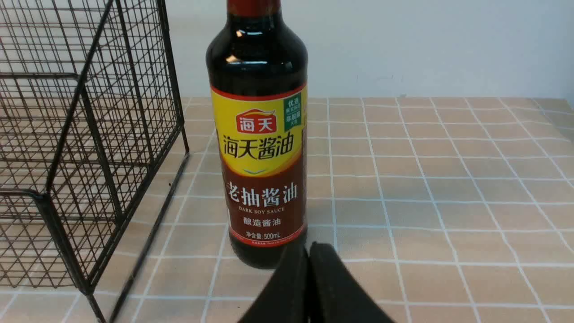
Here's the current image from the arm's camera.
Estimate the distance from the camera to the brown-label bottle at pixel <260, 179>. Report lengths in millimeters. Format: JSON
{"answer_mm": 280}
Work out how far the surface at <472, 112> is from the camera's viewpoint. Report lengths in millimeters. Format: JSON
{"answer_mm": 571}
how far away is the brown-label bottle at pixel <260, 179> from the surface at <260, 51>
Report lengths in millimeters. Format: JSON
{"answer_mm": 88}
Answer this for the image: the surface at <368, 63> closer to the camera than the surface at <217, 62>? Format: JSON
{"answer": false}
